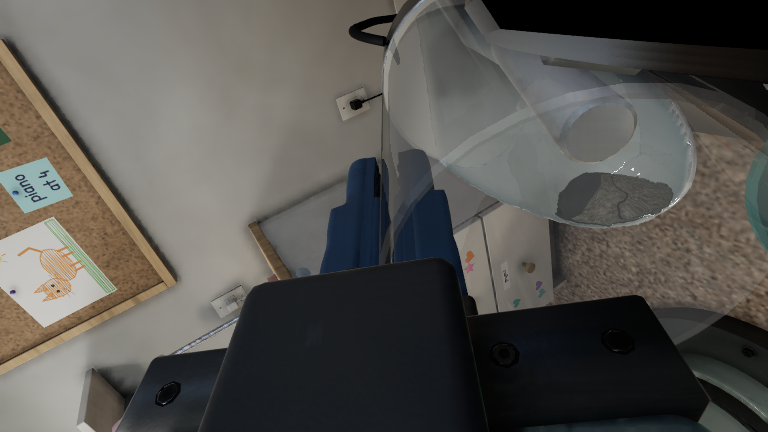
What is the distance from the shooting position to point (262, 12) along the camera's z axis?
1.013 m

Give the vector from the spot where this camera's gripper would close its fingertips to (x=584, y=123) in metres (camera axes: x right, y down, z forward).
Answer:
(0.044, -0.009, -0.064)

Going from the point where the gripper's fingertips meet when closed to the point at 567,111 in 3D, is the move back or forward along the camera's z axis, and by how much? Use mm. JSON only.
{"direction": "back", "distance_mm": 62}

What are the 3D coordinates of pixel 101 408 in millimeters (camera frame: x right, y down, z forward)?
(-739, 503, 1042)

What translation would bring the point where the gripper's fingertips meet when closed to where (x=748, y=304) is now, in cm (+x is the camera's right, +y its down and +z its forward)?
(71.0, 18.6, 62.2)

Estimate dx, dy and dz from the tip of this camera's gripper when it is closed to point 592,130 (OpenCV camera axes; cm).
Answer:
(4.6, -0.8, -6.2)

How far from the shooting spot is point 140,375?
46.56 inches

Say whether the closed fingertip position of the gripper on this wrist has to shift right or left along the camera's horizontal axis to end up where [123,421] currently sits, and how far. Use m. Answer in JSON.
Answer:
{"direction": "left", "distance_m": 0.050}

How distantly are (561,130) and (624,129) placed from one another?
1.4cm

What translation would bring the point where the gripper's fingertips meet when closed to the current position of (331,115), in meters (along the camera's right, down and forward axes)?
(-0.162, -0.289, 1.039)

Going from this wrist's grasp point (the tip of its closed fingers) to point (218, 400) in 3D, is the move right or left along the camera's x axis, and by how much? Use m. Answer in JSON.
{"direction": "left", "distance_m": 0.023}

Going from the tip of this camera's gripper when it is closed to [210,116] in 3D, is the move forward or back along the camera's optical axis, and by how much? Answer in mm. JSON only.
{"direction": "forward", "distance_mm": 879}

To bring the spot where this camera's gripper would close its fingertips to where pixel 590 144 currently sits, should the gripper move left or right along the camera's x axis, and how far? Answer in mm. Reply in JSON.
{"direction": "right", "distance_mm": 47}

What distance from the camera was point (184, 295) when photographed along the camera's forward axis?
45.87 inches

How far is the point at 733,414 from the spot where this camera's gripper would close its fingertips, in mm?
981

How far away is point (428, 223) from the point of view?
4.38 inches

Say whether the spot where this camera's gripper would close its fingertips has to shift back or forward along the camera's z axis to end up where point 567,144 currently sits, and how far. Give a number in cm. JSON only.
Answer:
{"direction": "back", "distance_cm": 6.0}

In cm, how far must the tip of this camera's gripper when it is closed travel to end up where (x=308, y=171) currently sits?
109.7
